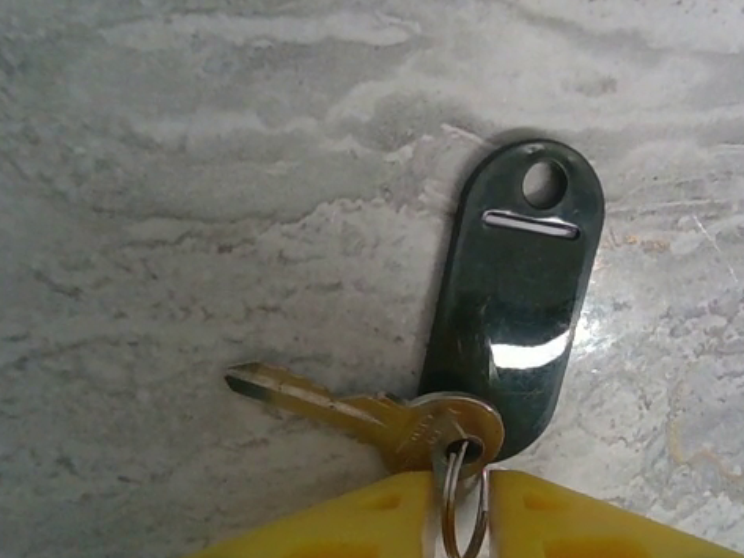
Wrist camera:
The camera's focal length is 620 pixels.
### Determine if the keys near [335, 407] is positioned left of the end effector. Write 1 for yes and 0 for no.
1

